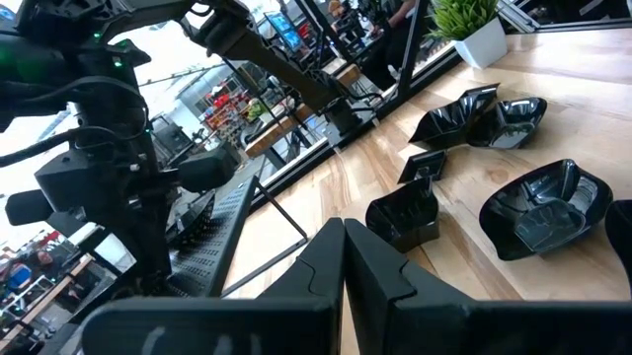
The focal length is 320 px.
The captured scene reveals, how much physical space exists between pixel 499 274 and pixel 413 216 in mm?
128

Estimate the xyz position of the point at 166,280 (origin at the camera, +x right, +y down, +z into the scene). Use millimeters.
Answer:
(-166, 110, 346)

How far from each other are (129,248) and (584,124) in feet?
1.544

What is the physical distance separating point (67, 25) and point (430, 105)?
62.2cm

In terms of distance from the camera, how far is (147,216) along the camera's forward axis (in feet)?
1.008

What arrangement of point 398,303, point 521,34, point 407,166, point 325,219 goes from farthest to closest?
point 521,34, point 325,219, point 407,166, point 398,303

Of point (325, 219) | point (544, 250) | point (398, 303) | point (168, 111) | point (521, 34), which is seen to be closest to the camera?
point (398, 303)

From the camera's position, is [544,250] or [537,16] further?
[537,16]

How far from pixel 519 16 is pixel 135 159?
0.771m

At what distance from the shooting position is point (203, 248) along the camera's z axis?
0.377 metres

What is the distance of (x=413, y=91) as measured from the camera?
812mm

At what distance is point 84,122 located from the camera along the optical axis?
0.270 meters

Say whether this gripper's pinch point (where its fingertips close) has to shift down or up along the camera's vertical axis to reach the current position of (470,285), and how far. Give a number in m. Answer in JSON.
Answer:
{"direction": "down", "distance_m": 0.068}

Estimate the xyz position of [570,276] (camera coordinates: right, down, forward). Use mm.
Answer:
(173, 66, 217)

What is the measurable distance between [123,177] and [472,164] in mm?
381

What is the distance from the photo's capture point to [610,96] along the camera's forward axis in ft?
1.098

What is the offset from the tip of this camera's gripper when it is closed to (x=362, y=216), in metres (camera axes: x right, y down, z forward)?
(0.060, 0.038, 0.393)

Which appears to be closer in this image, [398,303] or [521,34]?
[398,303]

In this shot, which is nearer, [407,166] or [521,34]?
[407,166]

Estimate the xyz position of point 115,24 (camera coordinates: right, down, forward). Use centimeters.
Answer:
(-19.7, -15.2, 30.7)

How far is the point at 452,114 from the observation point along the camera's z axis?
501 mm

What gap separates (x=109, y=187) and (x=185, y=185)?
0.060m

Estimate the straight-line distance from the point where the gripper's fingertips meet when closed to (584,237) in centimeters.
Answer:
22.3

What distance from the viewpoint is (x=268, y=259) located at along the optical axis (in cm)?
60.9

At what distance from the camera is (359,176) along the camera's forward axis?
633 mm

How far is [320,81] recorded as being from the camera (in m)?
0.696

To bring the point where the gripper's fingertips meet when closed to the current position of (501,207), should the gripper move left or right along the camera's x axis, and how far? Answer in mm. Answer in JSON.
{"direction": "right", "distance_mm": 157}
